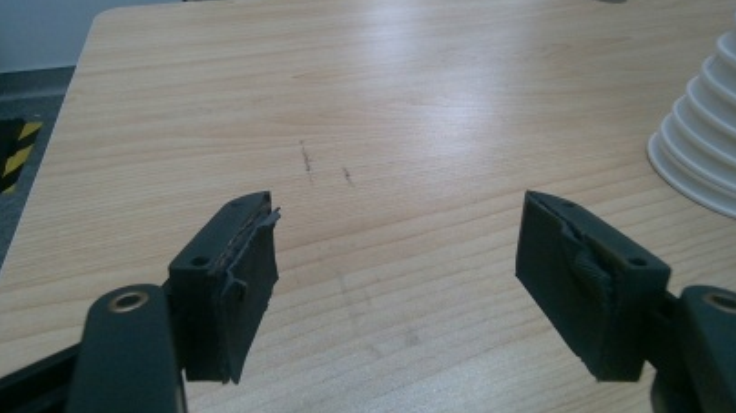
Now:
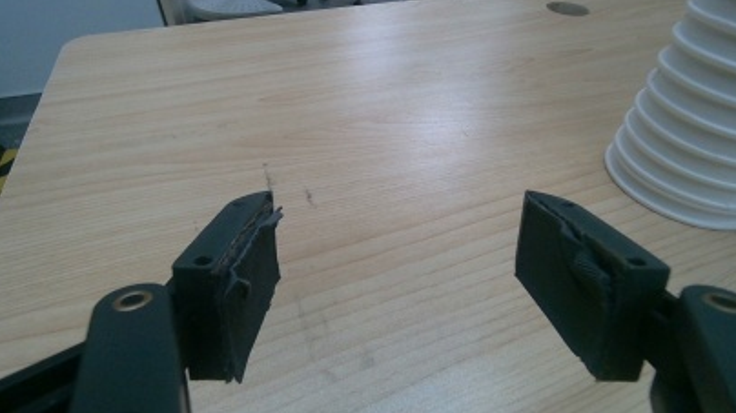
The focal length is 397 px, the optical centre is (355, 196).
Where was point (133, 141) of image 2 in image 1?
[169, 113]
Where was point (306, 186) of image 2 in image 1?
[344, 164]
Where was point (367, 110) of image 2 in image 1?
[402, 91]
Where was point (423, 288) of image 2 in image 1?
[465, 270]
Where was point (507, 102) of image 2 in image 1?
[544, 89]
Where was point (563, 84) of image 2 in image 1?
[602, 72]
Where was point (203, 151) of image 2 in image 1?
[238, 126]
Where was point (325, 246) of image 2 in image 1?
[365, 224]
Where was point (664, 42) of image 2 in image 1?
[709, 32]
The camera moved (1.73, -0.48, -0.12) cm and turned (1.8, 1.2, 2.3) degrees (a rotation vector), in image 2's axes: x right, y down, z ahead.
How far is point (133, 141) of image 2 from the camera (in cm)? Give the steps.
In image 1: (169, 113)
Lens distortion: small
Without the rotation = (169, 113) rotated by (-1.8, -1.2, -2.3) degrees = (157, 133)
Shift in x = 157 - 133 = 24 px
Pixels from centre = 157 - 355 = -198 px
Depth = (focal length * move right - pixels from centre * move ahead) / shift = (397 * 1.73 - (-198) * (-0.12)) / 24 = (686.81 - 23.76) / 24 = 663.05 / 24 = 27.6 cm
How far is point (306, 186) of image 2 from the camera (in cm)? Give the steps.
In image 1: (344, 164)
Lens distortion: small
Without the rotation = (344, 164) rotated by (-1.8, -1.2, -2.3) degrees = (335, 177)
Shift in x = 335 - 306 = 29 px
Pixels from centre = 335 - 355 = -20 px
Depth = (focal length * move right - pixels from centre * move ahead) / shift = (397 * 1.73 - (-20) * (-0.12)) / 29 = (686.81 - 2.4) / 29 = 684.41 / 29 = 23.6 cm
